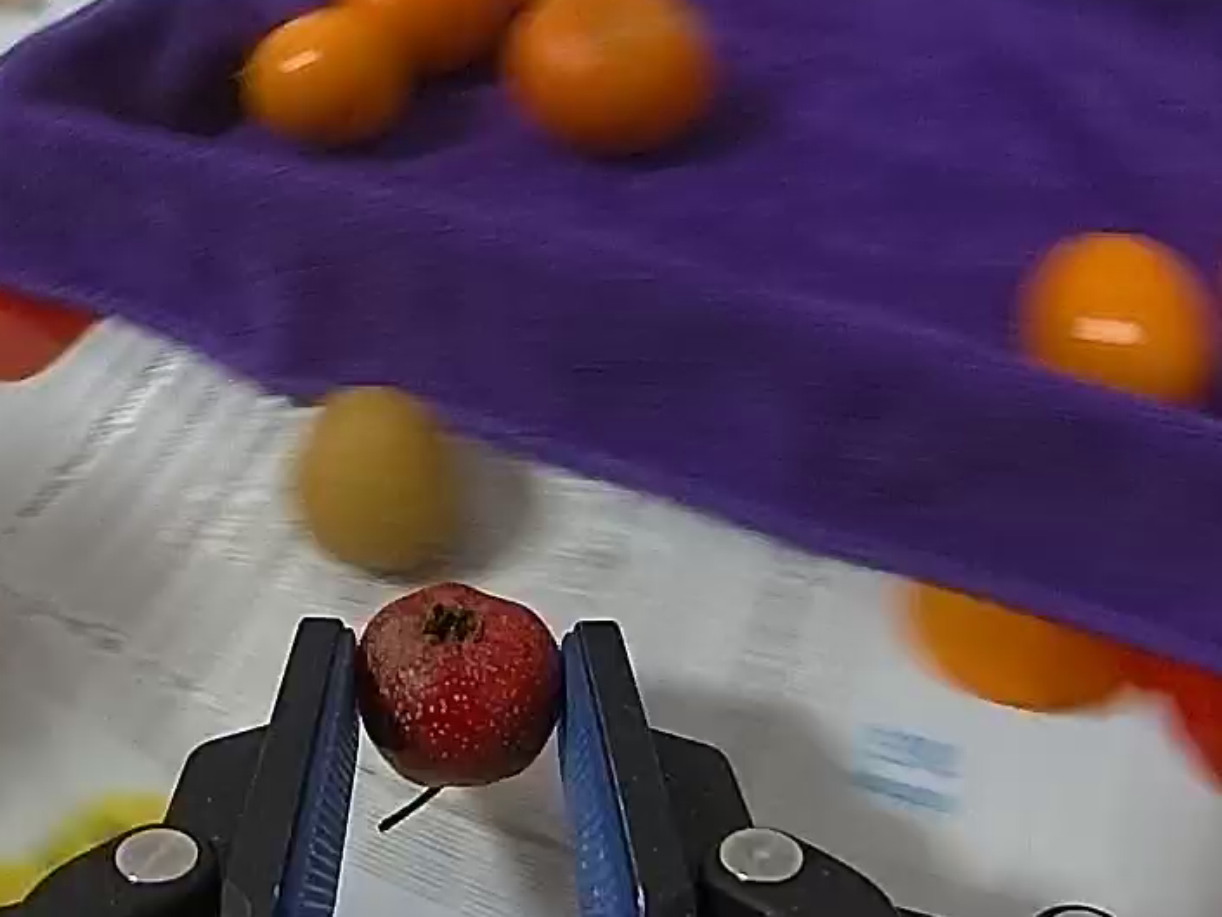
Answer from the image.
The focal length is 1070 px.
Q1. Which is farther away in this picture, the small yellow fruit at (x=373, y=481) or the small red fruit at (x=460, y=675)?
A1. The small yellow fruit is farther.

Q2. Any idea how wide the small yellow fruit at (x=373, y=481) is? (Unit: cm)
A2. 2.4 cm wide.

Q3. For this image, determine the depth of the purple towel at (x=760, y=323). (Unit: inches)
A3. Depth: 5.7 in.

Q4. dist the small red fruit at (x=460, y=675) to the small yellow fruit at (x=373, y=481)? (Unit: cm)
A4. Approximately 4.8 cm.

